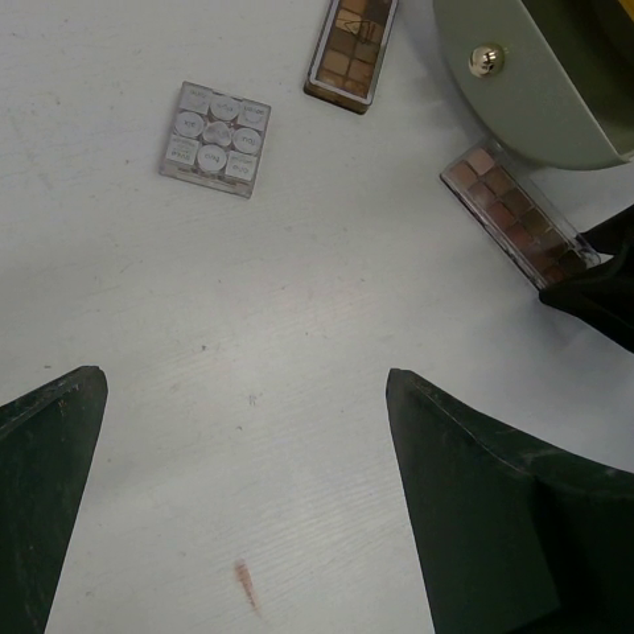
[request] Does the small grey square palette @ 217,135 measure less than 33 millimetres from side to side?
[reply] No.
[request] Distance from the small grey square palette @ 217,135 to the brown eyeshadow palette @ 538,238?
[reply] 254 millimetres.
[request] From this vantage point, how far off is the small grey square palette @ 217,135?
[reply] 357 millimetres.
